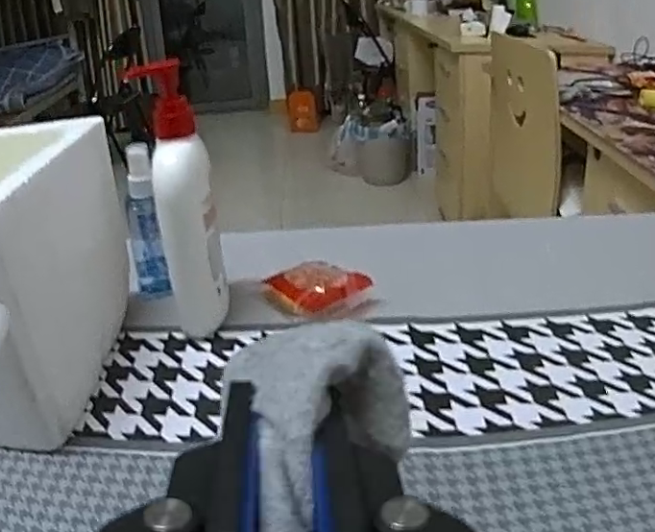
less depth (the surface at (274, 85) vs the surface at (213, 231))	The surface at (213, 231).
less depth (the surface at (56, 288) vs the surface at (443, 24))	The surface at (56, 288).
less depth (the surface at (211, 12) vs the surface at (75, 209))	The surface at (75, 209).
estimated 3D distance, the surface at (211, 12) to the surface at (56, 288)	149.9 inches.
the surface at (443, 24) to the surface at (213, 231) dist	83.4 inches.
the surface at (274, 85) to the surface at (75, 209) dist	146.1 inches.
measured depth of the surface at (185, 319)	16.7 inches.
